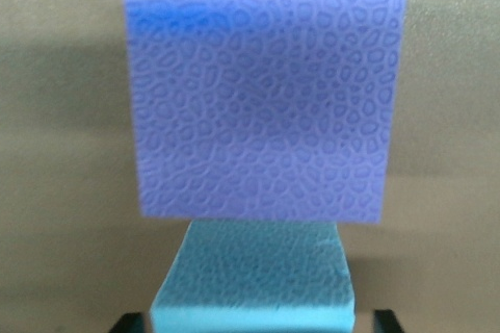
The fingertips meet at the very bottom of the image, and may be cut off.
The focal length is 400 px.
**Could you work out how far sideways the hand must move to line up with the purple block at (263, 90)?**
0.5 centimetres right

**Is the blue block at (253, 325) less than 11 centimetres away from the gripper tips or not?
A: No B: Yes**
B

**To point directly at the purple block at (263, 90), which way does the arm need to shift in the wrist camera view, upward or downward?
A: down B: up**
B

